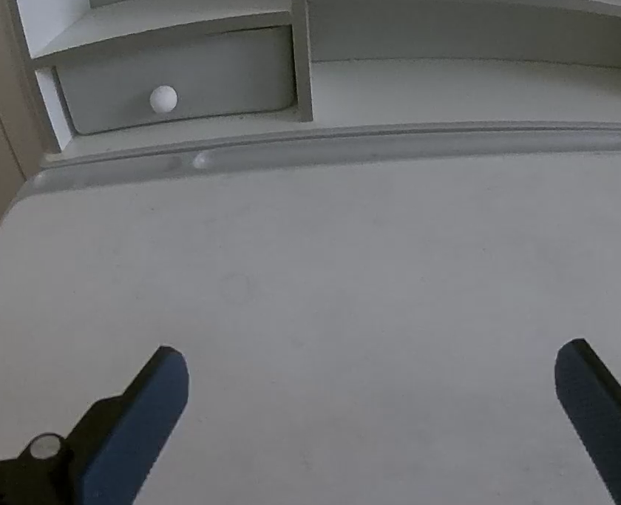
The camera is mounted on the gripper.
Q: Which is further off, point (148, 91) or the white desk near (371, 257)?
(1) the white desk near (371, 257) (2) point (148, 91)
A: (2) point (148, 91)
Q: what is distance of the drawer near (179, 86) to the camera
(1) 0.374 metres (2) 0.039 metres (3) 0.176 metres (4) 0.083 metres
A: (1) 0.374 metres
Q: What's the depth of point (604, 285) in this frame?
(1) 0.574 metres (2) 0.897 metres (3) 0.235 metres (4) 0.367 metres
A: (3) 0.235 metres
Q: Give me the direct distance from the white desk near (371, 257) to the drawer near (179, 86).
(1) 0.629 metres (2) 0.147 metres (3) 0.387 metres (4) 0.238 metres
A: (4) 0.238 metres
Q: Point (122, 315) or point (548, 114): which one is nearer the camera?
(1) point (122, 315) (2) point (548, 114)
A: (1) point (122, 315)
